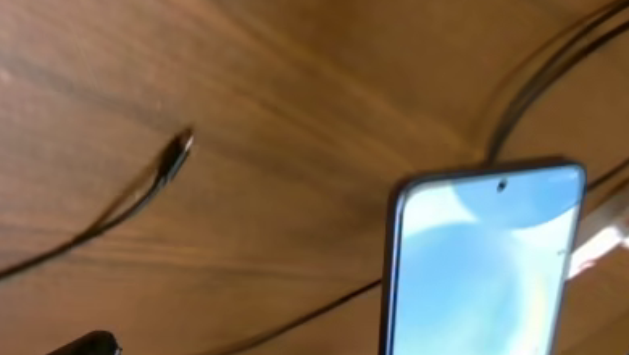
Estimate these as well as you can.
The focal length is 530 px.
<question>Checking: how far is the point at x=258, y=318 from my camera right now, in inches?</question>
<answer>around 18.5 in</answer>
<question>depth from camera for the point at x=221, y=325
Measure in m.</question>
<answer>around 0.462 m</answer>
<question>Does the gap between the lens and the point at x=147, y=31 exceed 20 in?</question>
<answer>no</answer>
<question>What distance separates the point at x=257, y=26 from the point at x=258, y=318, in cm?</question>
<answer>around 28.9 cm</answer>
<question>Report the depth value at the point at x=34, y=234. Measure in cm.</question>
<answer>around 32.5 cm</answer>
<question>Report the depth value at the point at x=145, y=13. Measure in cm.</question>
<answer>around 24.4 cm</answer>
